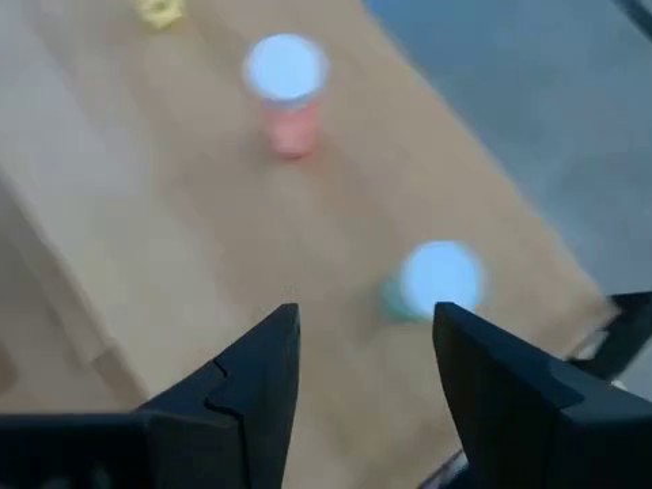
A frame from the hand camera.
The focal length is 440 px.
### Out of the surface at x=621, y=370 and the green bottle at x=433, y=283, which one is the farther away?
the surface at x=621, y=370

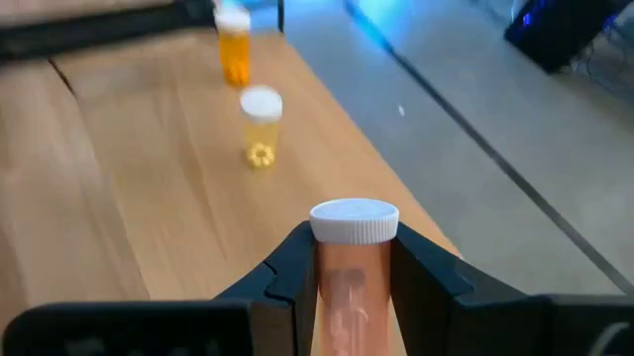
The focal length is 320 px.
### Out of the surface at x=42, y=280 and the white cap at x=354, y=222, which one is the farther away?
the surface at x=42, y=280

